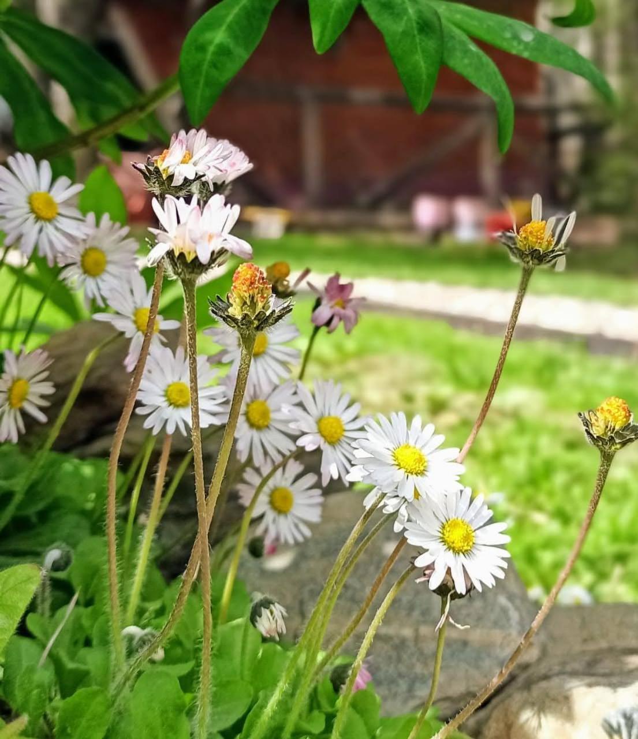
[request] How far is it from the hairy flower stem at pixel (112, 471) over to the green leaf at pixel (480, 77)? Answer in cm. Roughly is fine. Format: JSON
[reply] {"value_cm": 13}
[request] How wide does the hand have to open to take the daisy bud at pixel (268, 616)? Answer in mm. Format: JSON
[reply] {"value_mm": 9}
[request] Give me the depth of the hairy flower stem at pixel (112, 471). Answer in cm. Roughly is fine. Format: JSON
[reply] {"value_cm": 34}
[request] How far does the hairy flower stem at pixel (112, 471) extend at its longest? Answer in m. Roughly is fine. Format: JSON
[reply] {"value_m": 0.09}
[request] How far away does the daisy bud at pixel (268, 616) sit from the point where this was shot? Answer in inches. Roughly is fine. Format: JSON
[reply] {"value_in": 14}
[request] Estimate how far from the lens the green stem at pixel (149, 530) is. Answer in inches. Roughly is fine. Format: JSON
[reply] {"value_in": 15}
